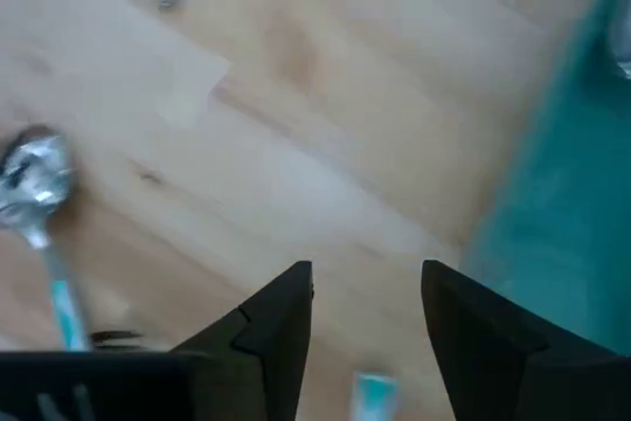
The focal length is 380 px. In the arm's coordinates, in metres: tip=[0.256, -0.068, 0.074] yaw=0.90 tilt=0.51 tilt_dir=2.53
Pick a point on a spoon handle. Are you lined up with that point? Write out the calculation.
Spoon handle: pixel (63, 297)
Spot straight below the gripper: (360, 273)
Gap right in the picture ≈ -0.145 m
Gap up in the picture ≈ -0.013 m
Picture right, in the arm's axes = (cos(yaw), sin(yaw)) = (cos(0.90), sin(0.90)) = (0.622, 0.783)
Picture up, in the arm's axes = (-sin(yaw), cos(yaw)) = (-0.783, 0.622)
Move = gap right · picture right + gap up · picture up = -0.145 · (0.622, 0.783) + (-0.013) · (-0.783, 0.622) = (-0.080, -0.122) m
Target = tip + move = (0.256, -0.068) + (-0.080, -0.122) = (0.176, -0.190) m
Distance to move = √((-0.080)² + (-0.122)²) = 0.146 m
Lined up (within 0.02 m)? 0.146 ≥ 0.02, so no
